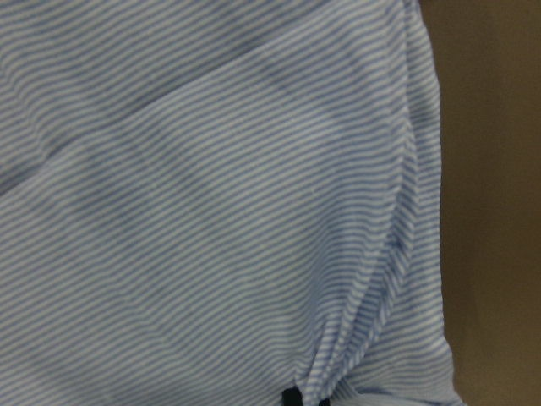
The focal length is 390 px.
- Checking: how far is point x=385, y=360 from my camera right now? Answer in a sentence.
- Looking through the camera, point x=385, y=360 is about 14.3 cm away.
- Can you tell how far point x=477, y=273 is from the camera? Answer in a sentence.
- In camera coordinates, point x=477, y=273 has a depth of 14.8 cm.
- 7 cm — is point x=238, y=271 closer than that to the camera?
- No
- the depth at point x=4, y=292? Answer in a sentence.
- Along the camera's viewing axis, point x=4, y=292 is 13.7 cm out.
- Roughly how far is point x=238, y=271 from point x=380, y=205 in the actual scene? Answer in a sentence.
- The distance from point x=238, y=271 to point x=380, y=205 is 5.7 cm.
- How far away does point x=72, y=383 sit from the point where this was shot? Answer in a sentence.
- From where the picture was taken, point x=72, y=383 is about 14.3 cm away.
